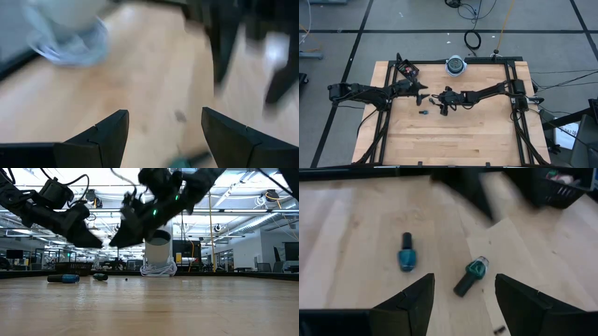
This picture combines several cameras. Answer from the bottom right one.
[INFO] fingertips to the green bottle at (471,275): 88mm.
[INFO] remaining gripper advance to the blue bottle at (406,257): 93mm.
